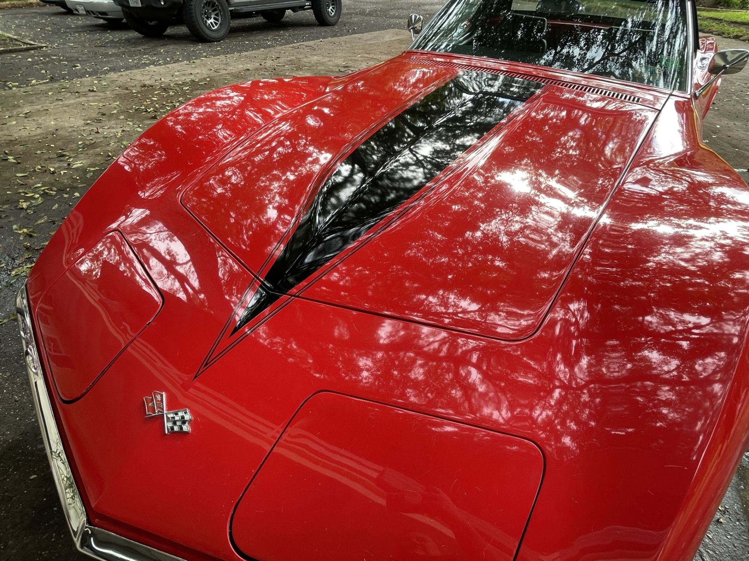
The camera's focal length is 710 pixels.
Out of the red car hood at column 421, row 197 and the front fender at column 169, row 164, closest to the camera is the red car hood.
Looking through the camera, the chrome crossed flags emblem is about 1.30 m away.
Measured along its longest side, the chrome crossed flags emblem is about 0.10 m.
